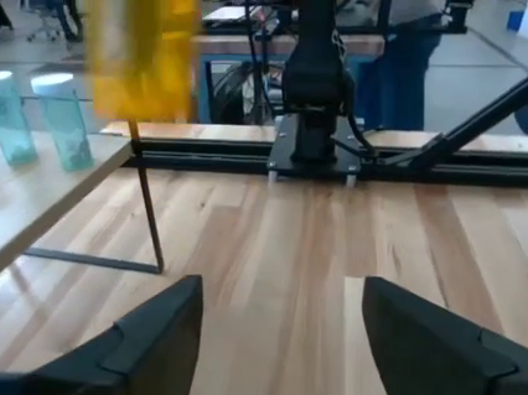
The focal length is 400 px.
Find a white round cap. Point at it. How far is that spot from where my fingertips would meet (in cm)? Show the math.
Where the fingertips would meet: pixel (291, 296), depth ≈ 11.0 cm
White round cap: pixel (55, 84), depth ≈ 26.5 cm
Forward = object depth - fingertip depth = 26.5 - 11.0 = 15.5 cm
Right of the fingertips ≈ -14.2 cm
Down from the fingertips ≈ -11.3 cm
Straight-line distance = sqrt(forward^2 + right^2 + down^2) = sqrt(15.5^2 + (-14.2)^2 + (-11.3)^2) = 23.9 cm
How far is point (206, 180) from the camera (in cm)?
58.1
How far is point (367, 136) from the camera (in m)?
0.647
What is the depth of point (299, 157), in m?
0.568
